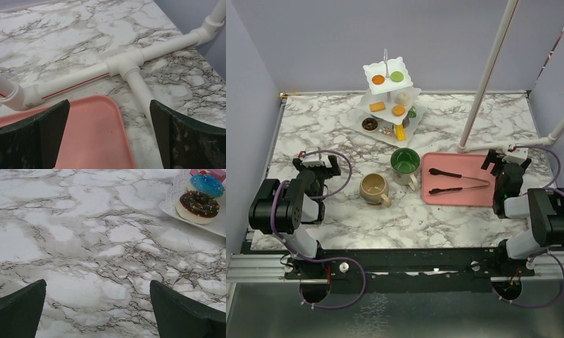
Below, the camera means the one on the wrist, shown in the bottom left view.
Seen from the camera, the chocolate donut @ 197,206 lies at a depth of 11.0 in.
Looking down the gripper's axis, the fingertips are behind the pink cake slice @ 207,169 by 11.6 in.
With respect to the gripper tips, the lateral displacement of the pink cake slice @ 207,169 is 8.6 in right.
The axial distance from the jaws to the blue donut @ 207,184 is 9.1 in.
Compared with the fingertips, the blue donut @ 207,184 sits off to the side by 7.6 in right.
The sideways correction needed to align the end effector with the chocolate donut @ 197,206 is 6.1 in right.
